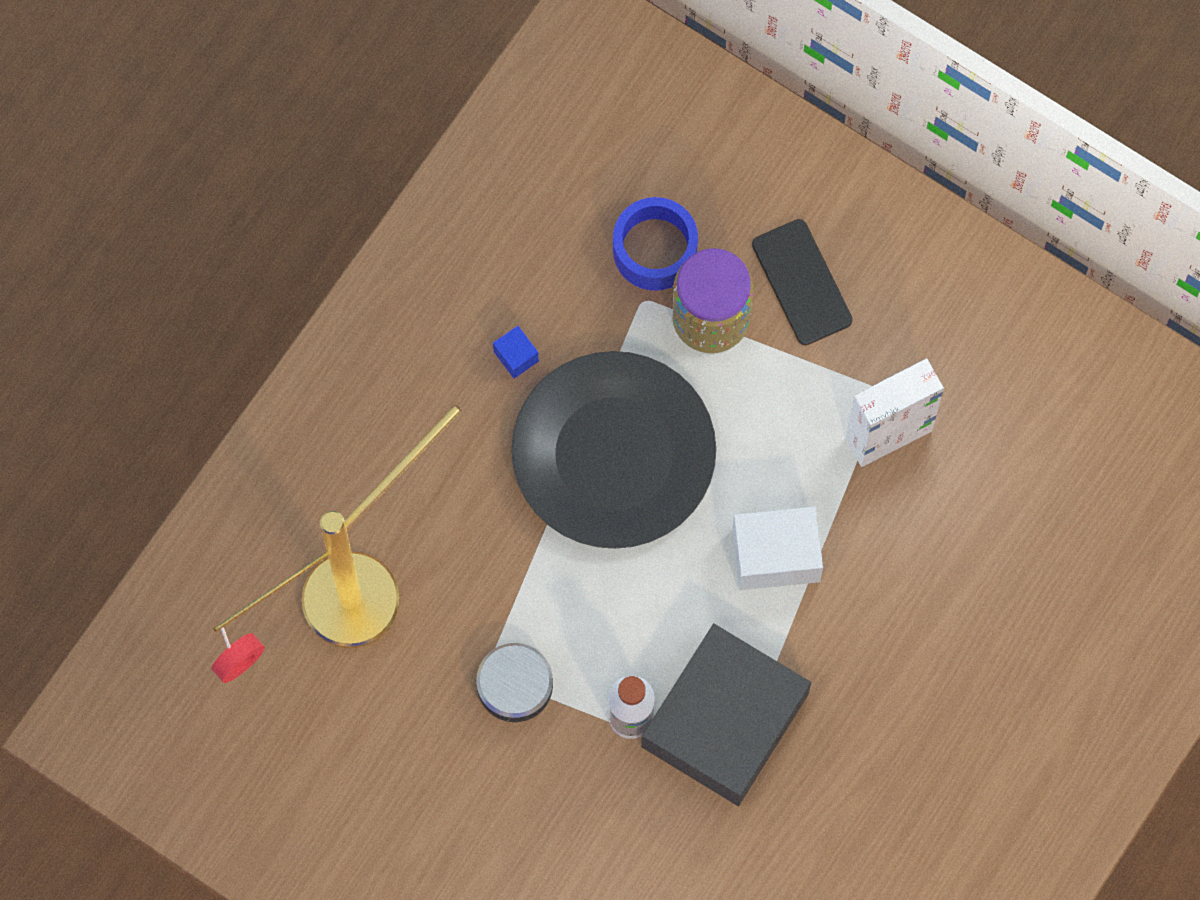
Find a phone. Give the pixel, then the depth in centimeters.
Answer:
[802, 282], 500.3 centimeters

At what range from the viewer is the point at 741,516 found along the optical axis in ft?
15.966

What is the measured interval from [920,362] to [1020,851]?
554 millimetres

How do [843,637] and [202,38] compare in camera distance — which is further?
[202,38]

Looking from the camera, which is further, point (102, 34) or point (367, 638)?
point (102, 34)

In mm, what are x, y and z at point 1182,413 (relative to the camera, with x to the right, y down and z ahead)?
(664, -42, 4970)

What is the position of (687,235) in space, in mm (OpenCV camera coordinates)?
(100, -246, 4998)

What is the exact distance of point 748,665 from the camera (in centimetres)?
482.5

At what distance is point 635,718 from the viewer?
4771 mm

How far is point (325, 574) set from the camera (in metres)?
4.906

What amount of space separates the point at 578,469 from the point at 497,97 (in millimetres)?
459

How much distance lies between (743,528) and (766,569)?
0.053m

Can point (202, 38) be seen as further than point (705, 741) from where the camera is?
Yes

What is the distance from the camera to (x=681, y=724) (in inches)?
189.28

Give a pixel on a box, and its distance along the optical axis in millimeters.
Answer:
(725,714), 4811 millimeters

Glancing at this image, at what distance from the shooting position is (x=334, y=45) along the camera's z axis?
227.34 inches

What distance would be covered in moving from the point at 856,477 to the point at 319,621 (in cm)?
62.9

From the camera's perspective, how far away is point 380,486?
4.604m

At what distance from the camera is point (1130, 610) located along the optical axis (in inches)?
193.27
